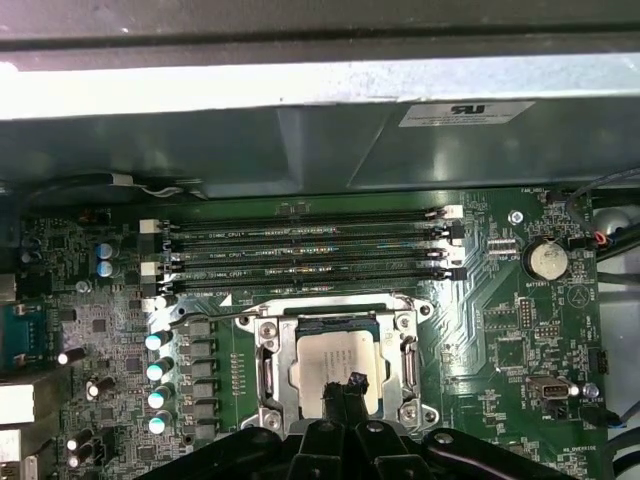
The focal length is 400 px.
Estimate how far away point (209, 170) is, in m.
0.163
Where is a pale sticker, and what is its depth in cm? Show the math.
Position in the image: (427, 114)
Edges: (405, 115), (521, 112)
Apparent size = sqrt((521 - 405)^2 + (115 - 112)^2) = 116 px
Actual size ≈ 3.0 cm
Depth = focal length * actual size / apparent size = 400 * 3.0 / 116 = 10.3 cm
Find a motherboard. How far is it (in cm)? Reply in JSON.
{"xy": [198, 320], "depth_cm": 20.4}
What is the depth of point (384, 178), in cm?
17.6
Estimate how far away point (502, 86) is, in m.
0.061
